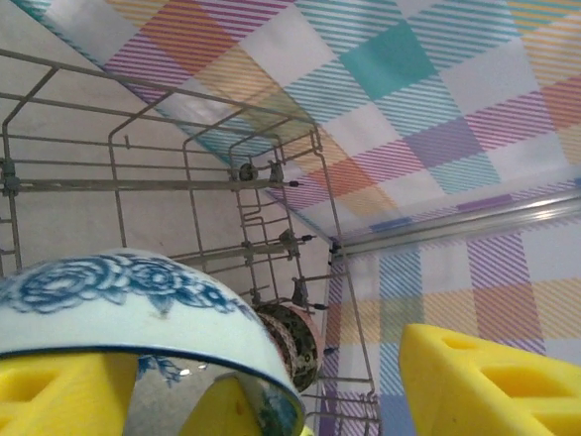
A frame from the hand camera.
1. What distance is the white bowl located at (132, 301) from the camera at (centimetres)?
8.1 centimetres
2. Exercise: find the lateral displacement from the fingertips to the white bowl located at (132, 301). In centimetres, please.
left by 2.8 centimetres
